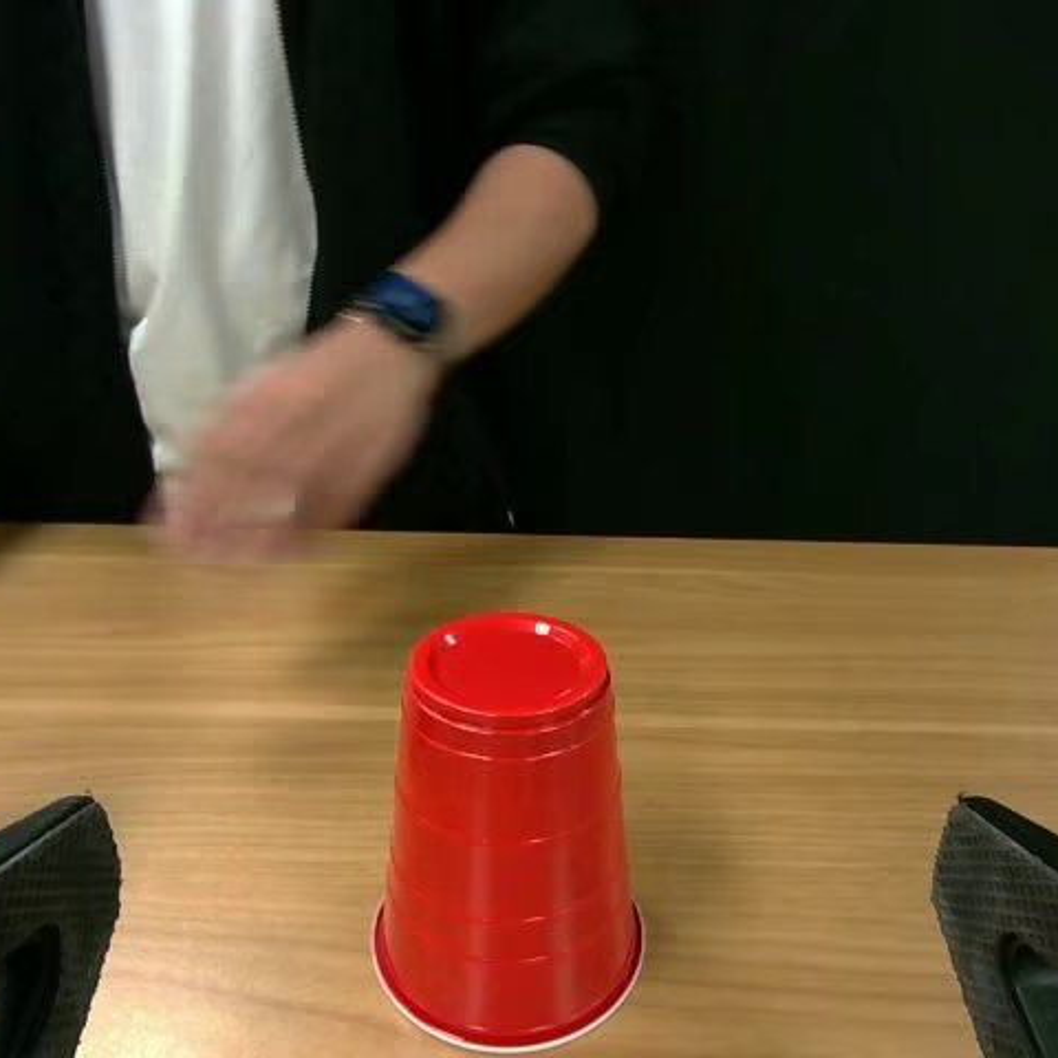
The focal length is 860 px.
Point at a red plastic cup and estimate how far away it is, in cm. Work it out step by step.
Pixel: (508, 931)
Edge pixels: (393, 832), (622, 832)
Apparent size = 622 - 393 = 229 px
Real size ≈ 7.3 cm
Distance = focal length · real size / apparent size = 860 · 7.3 / 229 = 27.4 cm
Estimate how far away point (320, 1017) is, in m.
0.276
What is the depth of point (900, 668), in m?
0.473
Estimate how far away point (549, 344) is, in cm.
73.1
